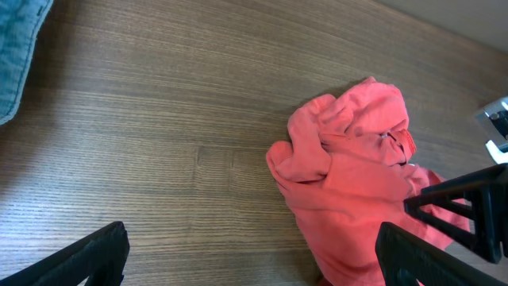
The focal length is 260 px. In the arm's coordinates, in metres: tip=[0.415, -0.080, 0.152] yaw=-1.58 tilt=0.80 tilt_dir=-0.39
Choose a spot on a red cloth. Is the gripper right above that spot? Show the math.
Red cloth: pixel (346, 177)
Where the gripper would land: (191, 222)
Gap right in the picture ≈ 0.131 m
Gap up in the picture ≈ 0.041 m
Picture right, in the arm's axes = (cos(yaw), sin(yaw)) = (cos(-1.58), sin(-1.58)) = (-0.009, -1.000)
Picture up, in the arm's axes = (-sin(yaw), cos(yaw)) = (1.000, -0.009)
Move = gap right * picture right + gap up * picture up = 0.131 * (-0.009, -1.000) + 0.041 * (1.000, -0.009) = (0.040, -0.131) m
New position = tip + move = (0.415, -0.080) + (0.040, -0.131) = (0.455, -0.211) m
Length of the move = sqrt(0.040^2 + (-0.131)^2) = 0.137 m
Lined up (within 0.02 m)? 0.137 >= 0.02, so no
